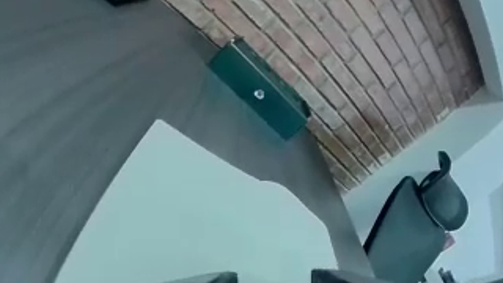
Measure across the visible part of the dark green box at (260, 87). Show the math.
True size ~ 24.5 cm
Edge pixels: (221, 48), (301, 128)
Size in the image = sqrt((301 - 221)**2 + (128 - 48)**2) = 113 px
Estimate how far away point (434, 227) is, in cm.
74.9
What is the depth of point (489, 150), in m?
0.759
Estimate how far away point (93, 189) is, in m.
0.141
